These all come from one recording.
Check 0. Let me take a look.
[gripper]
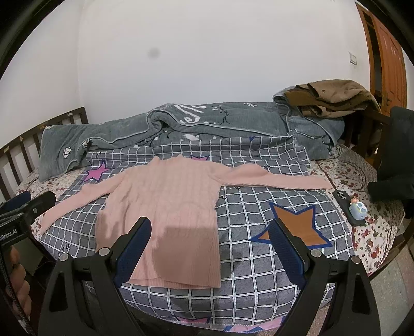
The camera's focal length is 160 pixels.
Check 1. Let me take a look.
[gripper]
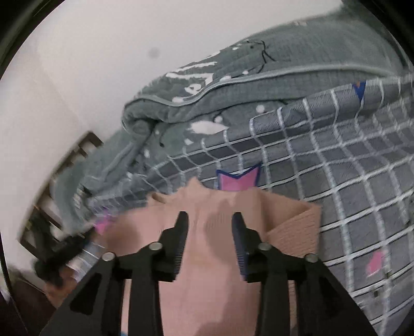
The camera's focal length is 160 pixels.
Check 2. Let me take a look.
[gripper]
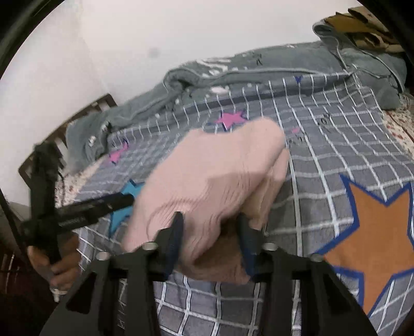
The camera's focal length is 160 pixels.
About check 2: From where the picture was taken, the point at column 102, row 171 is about 0.526 m away.
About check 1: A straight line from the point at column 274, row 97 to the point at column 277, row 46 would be 0.127 m long.
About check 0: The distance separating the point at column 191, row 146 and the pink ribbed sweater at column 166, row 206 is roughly 0.345 m.
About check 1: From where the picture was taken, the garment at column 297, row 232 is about 0.124 m away.
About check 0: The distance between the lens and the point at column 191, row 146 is 0.673 m.
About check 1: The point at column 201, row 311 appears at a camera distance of 0.122 m.
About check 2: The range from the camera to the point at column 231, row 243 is 0.116 m.
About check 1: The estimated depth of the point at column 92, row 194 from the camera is 0.483 m.
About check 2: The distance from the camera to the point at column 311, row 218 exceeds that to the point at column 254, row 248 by 0.065 m.
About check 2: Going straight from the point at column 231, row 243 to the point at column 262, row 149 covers 0.096 m.
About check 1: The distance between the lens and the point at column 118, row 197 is 0.403 m.
